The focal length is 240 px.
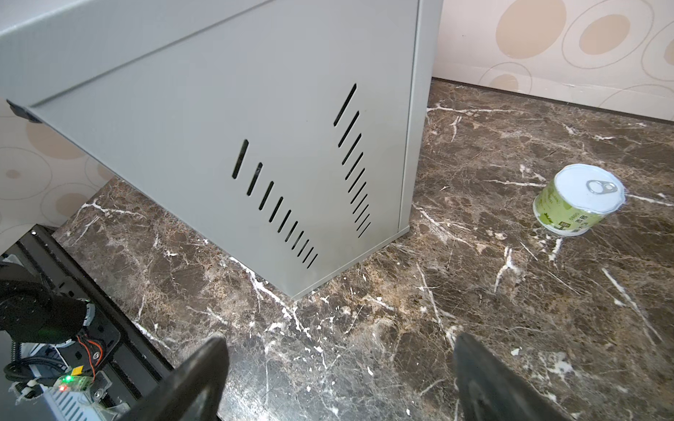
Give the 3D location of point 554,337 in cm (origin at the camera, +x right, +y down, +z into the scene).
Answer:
(26.9, 14.7, 29.8)

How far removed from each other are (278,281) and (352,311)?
0.397 ft

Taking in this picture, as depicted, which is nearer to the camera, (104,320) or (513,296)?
(513,296)

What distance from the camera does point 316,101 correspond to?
0.501 ft

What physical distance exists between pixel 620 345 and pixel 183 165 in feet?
1.571

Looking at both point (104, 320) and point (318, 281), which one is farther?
point (104, 320)

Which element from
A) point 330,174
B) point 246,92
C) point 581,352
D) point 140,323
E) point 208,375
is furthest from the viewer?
point 140,323

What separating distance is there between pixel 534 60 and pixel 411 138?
0.465 meters

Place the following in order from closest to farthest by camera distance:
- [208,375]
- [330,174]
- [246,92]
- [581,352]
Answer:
[208,375]
[246,92]
[330,174]
[581,352]

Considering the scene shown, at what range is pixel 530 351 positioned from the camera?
0.972ft

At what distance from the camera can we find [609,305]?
0.304 m

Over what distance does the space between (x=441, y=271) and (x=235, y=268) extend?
0.334m

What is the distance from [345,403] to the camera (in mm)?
305

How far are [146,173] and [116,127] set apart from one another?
2.7 cm

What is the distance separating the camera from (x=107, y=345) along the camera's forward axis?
385 mm

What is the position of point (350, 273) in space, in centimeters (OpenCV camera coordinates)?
(2.1, 9.2, 38.1)

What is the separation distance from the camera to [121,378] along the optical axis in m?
0.367

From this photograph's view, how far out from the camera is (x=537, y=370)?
0.287 m

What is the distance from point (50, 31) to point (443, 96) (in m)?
0.587

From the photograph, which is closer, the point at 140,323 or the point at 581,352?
the point at 581,352

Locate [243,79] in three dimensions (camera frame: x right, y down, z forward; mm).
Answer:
(-47, -62, 124)

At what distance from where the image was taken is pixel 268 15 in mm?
109

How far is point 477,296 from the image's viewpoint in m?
0.335
